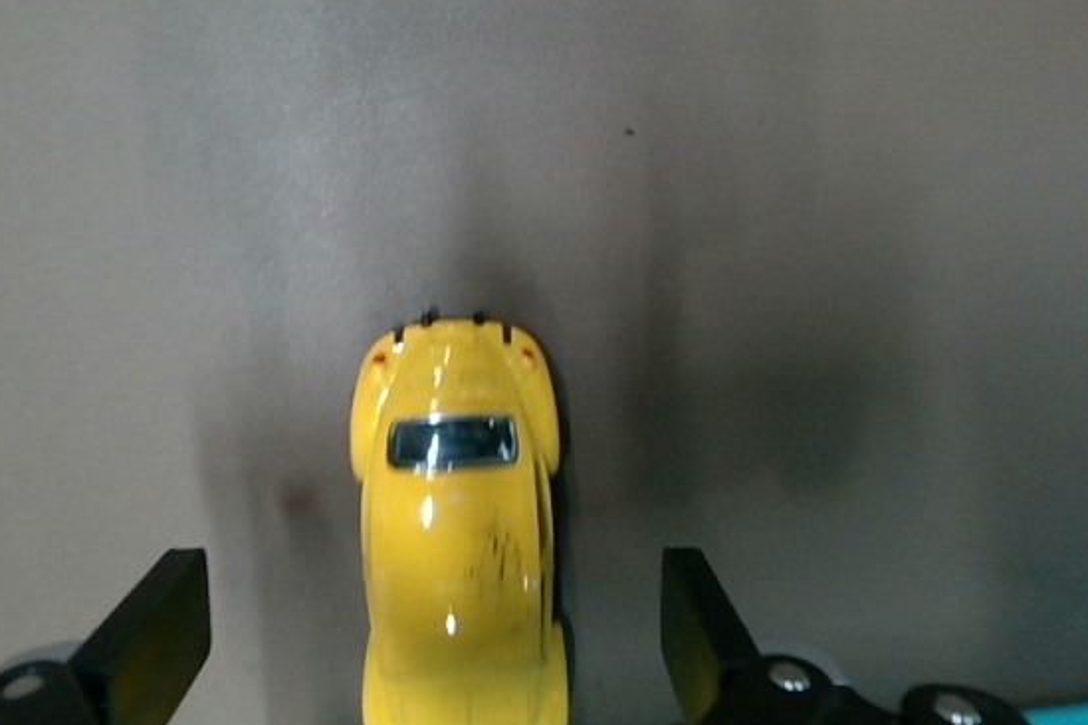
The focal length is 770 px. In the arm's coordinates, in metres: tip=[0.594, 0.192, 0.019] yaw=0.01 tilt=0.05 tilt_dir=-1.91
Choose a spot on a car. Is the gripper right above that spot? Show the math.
Car: at (456, 531)
Where the gripper would land: (437, 562)
Gap right in the image ~ 0.005 m
Gap up in the image ~ 0.014 m
Image right, in the arm's axes = (cos(yaw), sin(yaw)) = (cos(0.01), sin(0.01)) = (1.000, 0.010)
Image up, in the arm's axes = (-sin(yaw), cos(yaw)) = (-0.010, 1.000)
Move = gap right * image right + gap up * image up = 0.005 * (1.000, 0.010) + 0.014 * (-0.010, 1.000) = (0.005, 0.014) m
New position = tip + move = (0.594, 0.192) + (0.005, 0.014) = (0.599, 0.206) m
Length of the move = sqrt(0.005**2 + 0.014**2) = 0.015 m
Lined up (within 0.02 m)? 0.015 < 0.02, so yes
